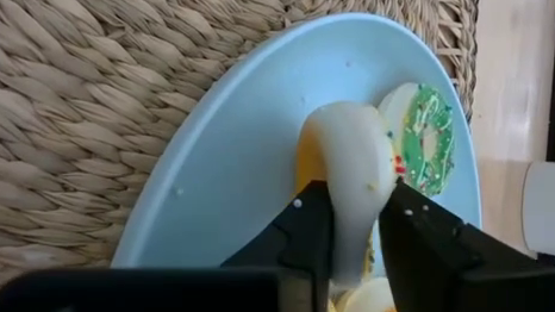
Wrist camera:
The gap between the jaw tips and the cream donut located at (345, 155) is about 2.4 centimetres.
